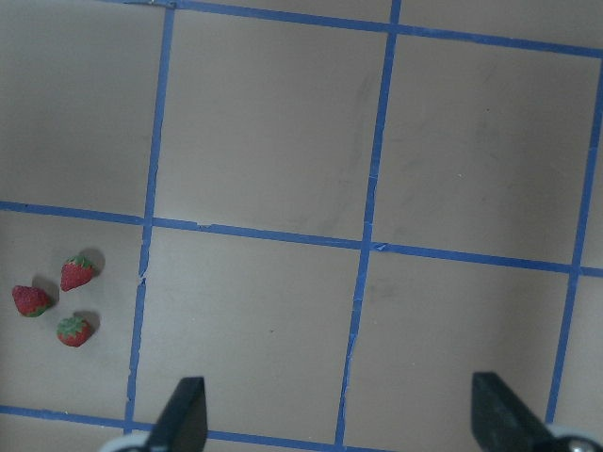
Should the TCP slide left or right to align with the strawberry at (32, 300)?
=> left
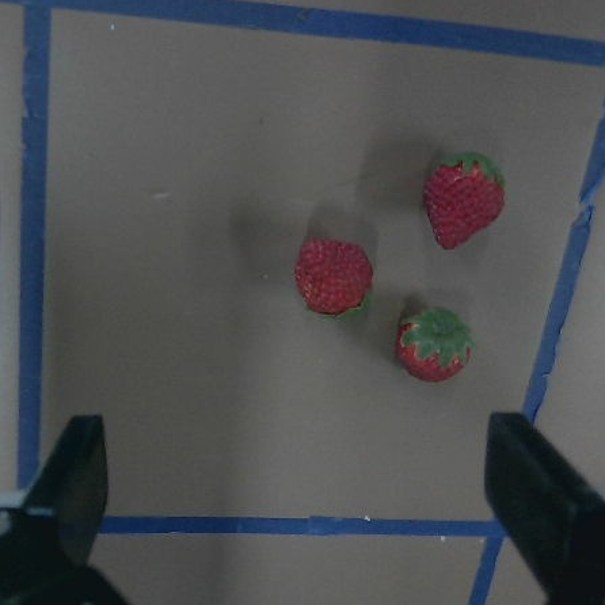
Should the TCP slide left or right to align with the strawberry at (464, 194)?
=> right
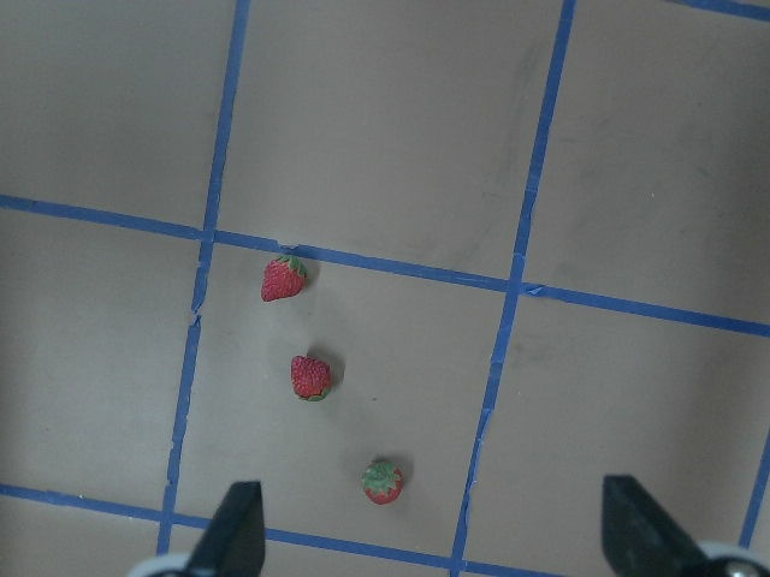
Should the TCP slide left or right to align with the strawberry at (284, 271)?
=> left
